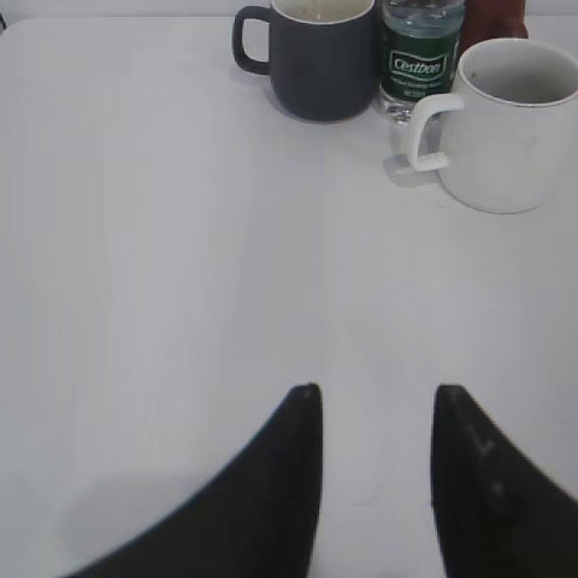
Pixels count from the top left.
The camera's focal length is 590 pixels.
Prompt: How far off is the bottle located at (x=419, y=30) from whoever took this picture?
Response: It's 42.2 cm away.

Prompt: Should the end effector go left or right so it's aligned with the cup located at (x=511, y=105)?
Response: Going by the photo, right.

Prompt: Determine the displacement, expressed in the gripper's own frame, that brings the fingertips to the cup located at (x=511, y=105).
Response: You'd move 8.5 cm right, 3.5 cm up and 27.0 cm forward.

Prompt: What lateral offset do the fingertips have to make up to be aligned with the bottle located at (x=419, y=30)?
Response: About 3.5 cm right.

